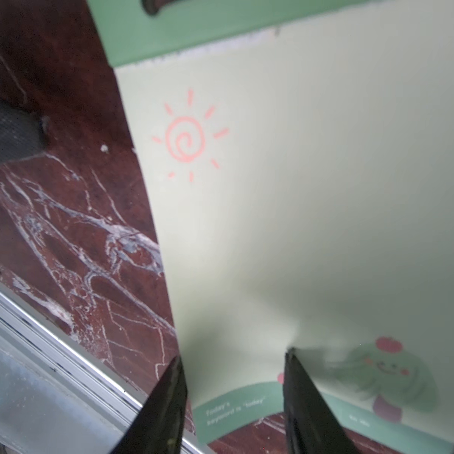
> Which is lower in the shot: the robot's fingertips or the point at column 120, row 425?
the point at column 120, row 425
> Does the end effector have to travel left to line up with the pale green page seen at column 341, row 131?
nope
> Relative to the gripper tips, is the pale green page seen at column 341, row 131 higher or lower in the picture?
higher
